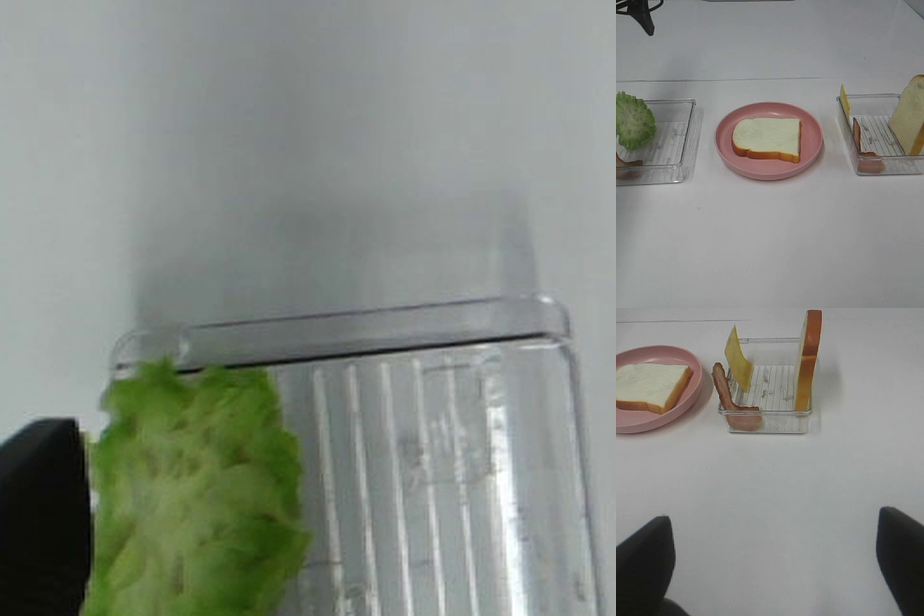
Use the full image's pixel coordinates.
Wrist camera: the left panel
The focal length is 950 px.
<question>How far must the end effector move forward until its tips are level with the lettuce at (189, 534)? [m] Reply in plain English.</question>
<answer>The forward distance from the fingertips along the approach axis to the lettuce at (189, 534) is 0.133m.</answer>
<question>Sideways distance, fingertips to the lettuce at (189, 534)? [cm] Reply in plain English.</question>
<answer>Measured sideways from the fingers, the position of the lettuce at (189, 534) is 5.3cm left.</answer>
